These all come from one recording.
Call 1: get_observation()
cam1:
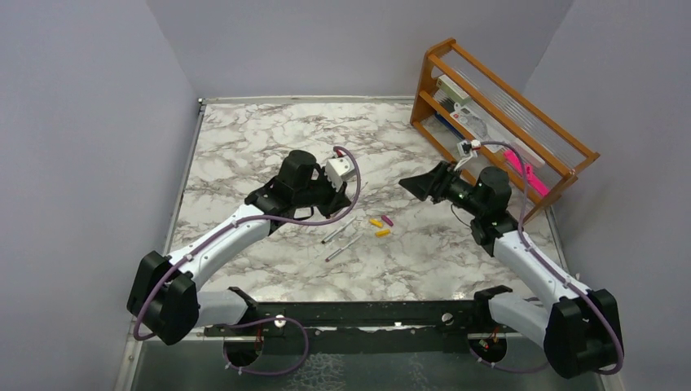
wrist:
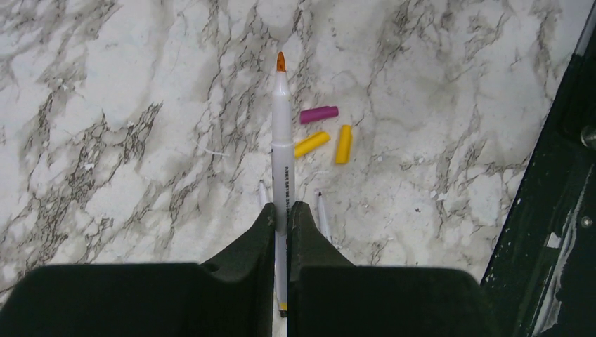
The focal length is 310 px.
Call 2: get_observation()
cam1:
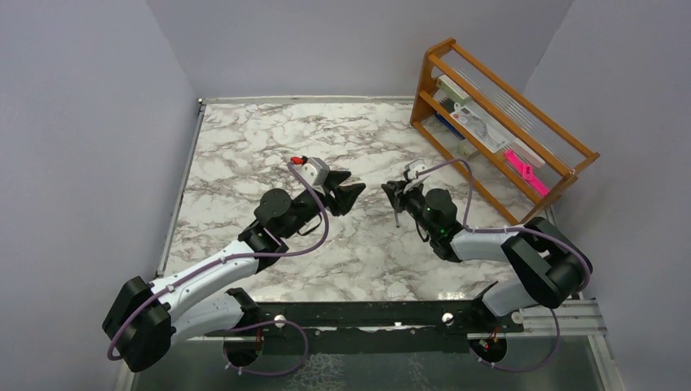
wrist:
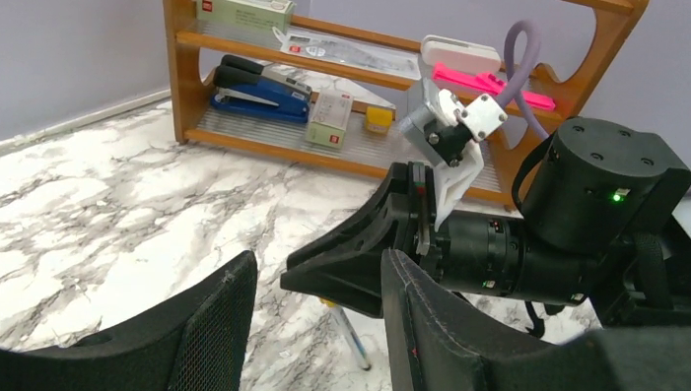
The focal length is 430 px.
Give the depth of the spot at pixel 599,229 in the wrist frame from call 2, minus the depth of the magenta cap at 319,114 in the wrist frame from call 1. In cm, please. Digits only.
-7.3
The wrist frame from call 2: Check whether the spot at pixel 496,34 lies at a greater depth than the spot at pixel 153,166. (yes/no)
yes
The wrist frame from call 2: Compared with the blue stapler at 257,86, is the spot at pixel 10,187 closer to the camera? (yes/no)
yes
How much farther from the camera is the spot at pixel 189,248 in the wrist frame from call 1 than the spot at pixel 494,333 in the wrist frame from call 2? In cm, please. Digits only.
21.3
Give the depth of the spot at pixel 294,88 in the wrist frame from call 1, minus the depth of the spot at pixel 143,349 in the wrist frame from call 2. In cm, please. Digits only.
26.4
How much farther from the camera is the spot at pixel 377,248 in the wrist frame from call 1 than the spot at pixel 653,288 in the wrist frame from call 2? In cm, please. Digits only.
5.2
